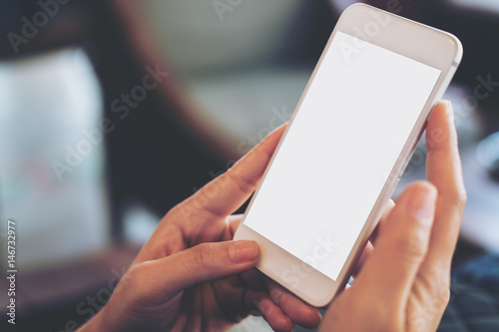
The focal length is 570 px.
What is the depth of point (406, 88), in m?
0.250
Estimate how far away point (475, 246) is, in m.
0.384
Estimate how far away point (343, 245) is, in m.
0.252
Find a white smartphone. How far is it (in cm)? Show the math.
Position in the image: (345, 148)
Edges: (282, 285), (408, 22)
Apparent span = √((408 - 282)² + (285 - 22)²) = 292 px
True span ≈ 13.3 cm
Distance = focal length × true span / apparent span = 570 × 13.3 / 292 = 26.0 cm
